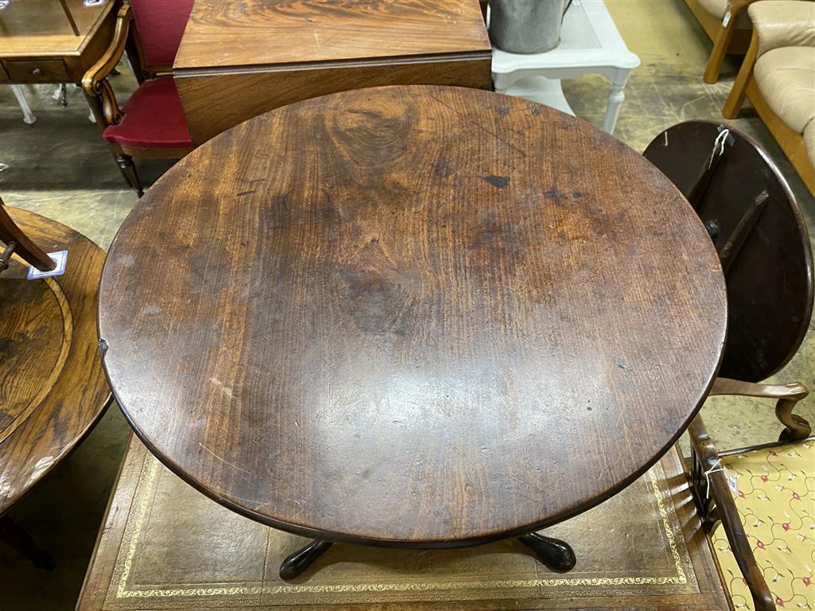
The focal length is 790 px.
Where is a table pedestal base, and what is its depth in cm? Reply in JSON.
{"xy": [534, 540], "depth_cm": 132.1}
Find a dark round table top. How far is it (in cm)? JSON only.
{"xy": [412, 316], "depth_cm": 107.8}
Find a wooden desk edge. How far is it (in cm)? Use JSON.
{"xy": [329, 64], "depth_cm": 159.2}
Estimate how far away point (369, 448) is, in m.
0.963
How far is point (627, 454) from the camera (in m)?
0.953
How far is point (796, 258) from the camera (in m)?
1.134
